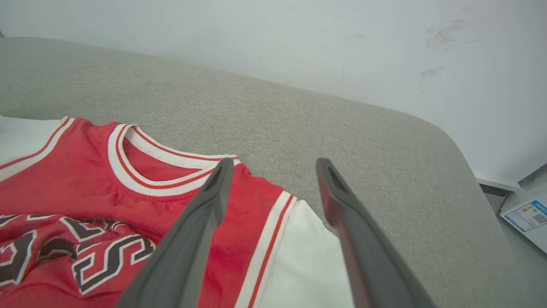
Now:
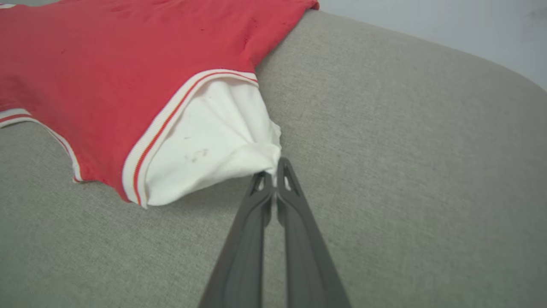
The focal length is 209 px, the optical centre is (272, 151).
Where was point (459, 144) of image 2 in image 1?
[383, 181]
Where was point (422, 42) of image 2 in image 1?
[348, 103]
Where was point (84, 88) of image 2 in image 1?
[61, 164]
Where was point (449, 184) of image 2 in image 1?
[381, 213]
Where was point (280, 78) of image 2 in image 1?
[243, 142]
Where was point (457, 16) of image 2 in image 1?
[373, 78]
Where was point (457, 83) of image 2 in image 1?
[377, 133]
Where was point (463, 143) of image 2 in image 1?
[386, 179]
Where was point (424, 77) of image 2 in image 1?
[352, 131]
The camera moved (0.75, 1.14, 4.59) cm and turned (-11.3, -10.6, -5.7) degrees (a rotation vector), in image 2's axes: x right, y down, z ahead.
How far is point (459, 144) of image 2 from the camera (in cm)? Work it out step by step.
In image 1: (383, 181)
Lens distortion: too large to triangulate
Depth: about 20.2 cm
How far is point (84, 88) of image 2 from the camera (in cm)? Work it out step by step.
In image 1: (61, 164)
Lens distortion: too large to triangulate
Depth: about 20.7 cm
